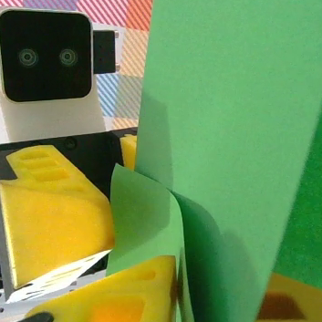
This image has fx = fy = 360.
Q1. Let me know the depth of pixel (33, 248).
(A) 190mm
(B) 112mm
(C) 67mm
A1. B

Q2. Along the viewing direction, how far away is pixel (106, 298)?
(A) 30mm
(B) 47mm
(C) 113mm
(D) 73mm
A2. D

Q3. distance from pixel (33, 248) to pixel (33, 154)?
(A) 18mm
(B) 28mm
(C) 69mm
(D) 44mm
A3. D

Q4. How far does the camera sit from pixel (22, 39)?
(A) 166mm
(B) 90mm
A4. A

Q5. How far from the camera would you say pixel (128, 133) is?
(A) 187mm
(B) 105mm
A5. A

Q6. Check whether pixel (202, 167) lies at a greater depth than pixel (33, 154).
(A) Yes
(B) No
A6. B

Q7. Judging from the image, how far is pixel (22, 39) from pixel (128, 133)?
(A) 67mm
(B) 94mm
A7. A

Q8. Determine the distance from pixel (202, 167) to pixel (106, 298).
(A) 17mm
(B) 61mm
(C) 114mm
(D) 32mm
A8. D

